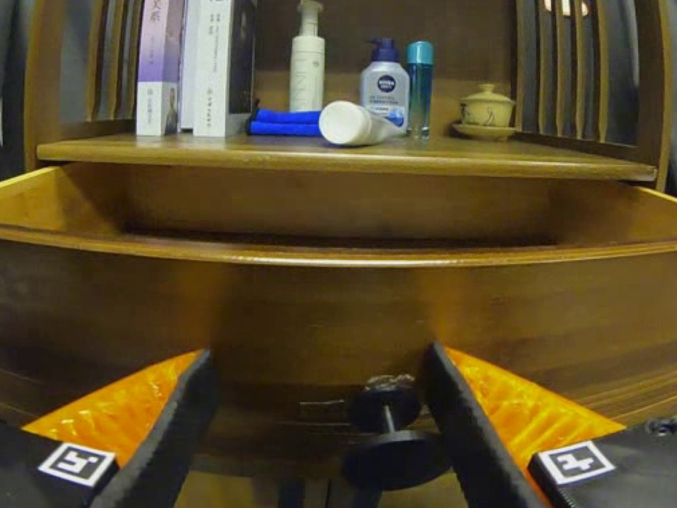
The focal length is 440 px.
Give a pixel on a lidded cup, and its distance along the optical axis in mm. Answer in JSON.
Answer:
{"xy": [489, 109], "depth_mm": 504}

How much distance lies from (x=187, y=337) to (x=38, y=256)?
66mm

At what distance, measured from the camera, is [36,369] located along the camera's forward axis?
0.522 feet

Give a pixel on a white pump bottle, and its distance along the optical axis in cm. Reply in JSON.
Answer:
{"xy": [306, 60], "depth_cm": 48.6}

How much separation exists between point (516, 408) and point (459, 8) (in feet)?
2.170

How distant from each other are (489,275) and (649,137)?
0.981ft

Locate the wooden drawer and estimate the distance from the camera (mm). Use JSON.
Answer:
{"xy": [318, 300], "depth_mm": 146}

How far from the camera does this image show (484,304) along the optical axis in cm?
15.1

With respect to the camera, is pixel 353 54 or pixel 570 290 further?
pixel 353 54

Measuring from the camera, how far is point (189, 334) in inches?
5.92

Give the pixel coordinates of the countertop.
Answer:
(531,154)

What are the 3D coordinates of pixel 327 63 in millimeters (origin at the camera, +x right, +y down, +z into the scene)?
(-15, -314, 581)

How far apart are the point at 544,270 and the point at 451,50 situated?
0.565 metres

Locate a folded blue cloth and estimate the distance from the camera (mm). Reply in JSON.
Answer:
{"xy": [283, 117], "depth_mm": 459}

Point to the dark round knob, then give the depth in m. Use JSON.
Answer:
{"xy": [393, 445], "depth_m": 0.124}

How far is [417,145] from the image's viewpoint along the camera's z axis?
40.9 cm

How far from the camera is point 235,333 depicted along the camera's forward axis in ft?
0.493

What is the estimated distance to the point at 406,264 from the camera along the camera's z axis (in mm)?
142

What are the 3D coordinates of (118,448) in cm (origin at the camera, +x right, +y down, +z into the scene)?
(-5.2, 5.7, 8.8)

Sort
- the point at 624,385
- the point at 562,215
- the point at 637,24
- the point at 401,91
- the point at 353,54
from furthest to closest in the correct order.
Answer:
the point at 353,54
the point at 401,91
the point at 562,215
the point at 637,24
the point at 624,385

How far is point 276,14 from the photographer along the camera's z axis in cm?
55.1

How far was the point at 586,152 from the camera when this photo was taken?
412mm

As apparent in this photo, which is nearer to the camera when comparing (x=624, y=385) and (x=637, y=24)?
(x=624, y=385)
